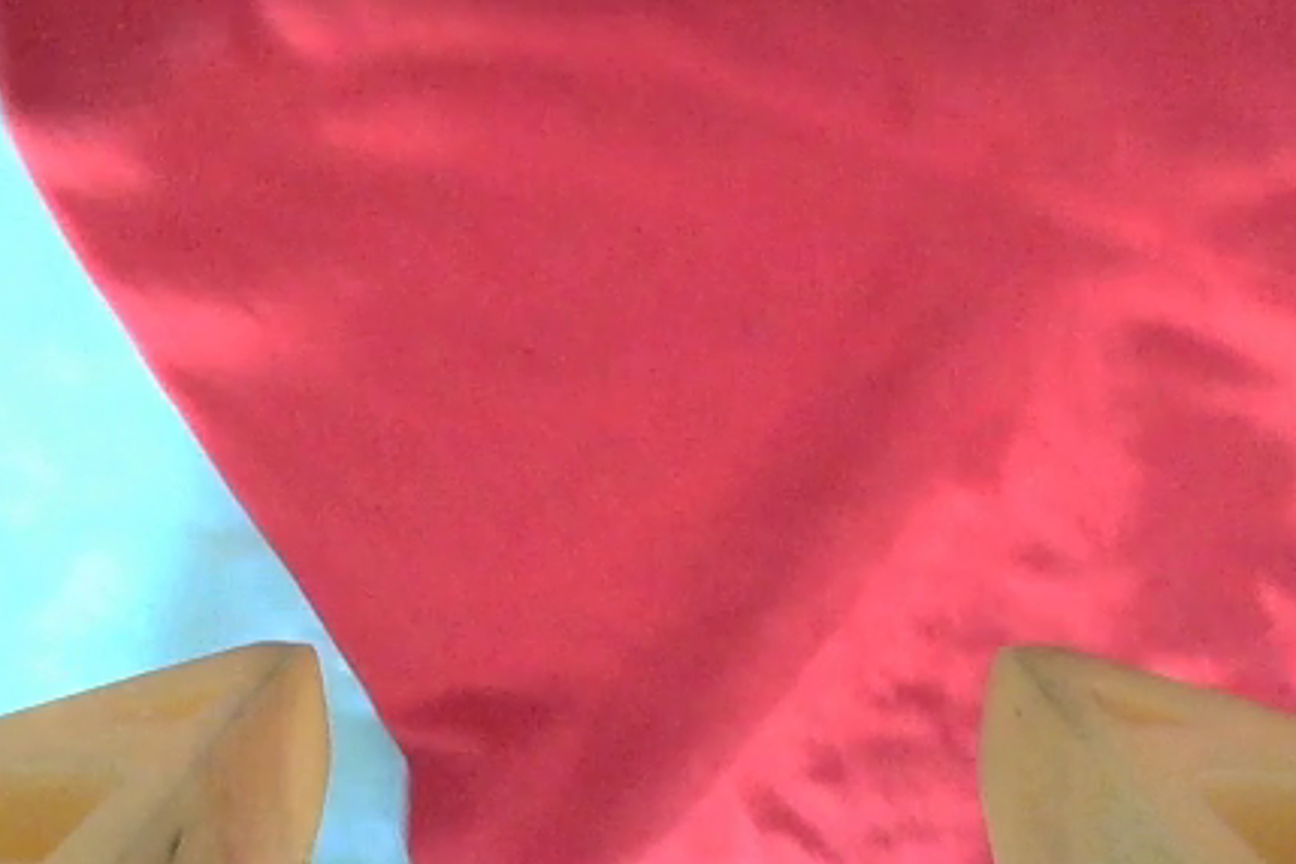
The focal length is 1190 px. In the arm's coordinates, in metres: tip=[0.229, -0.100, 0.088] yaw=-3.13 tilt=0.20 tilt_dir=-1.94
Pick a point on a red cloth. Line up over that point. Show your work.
Red cloth: at (808, 122)
Where the gripper would land: (615, 298)
Error right in the picture ≈ 0.025 m
Error up in the picture ≈ 0.026 m
Picture right, in the arm's axes = (cos(yaw), sin(yaw)) = (cos(-3.13), sin(-3.13)) = (-1.000, -0.012)
Picture up, in the arm's axes = (-sin(yaw), cos(yaw)) = (0.012, -1.000)
Move = error right * picture right + error up * picture up = 0.025 * (-1.000, -0.012) + 0.026 * (0.012, -1.000) = (-0.025, -0.026) m
Target = tip + move = (0.229, -0.100) + (-0.025, -0.026) = (0.204, -0.126) m
Distance to move = sqrt((-0.025)^2 + (-0.026)^2) = 0.036 m
Lined up already (within 0.02 m)? 0.036 >= 0.02, so no
